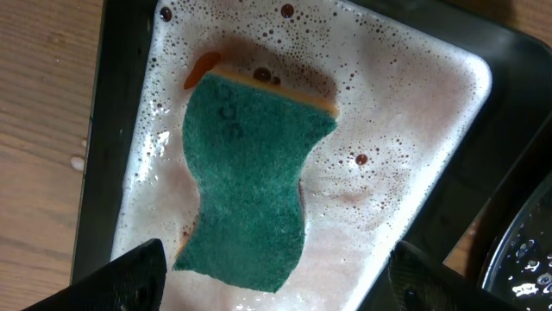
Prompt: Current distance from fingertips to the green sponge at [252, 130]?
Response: I estimate 6.2 cm.

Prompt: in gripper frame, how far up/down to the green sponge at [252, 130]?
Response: Move the gripper 2.4 cm up.

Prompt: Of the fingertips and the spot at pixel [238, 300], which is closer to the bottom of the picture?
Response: The spot at pixel [238, 300] is nearer the bottom of the picture than the fingertips.

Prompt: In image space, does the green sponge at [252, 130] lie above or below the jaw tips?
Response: The green sponge at [252, 130] appears above the jaw tips in the image.

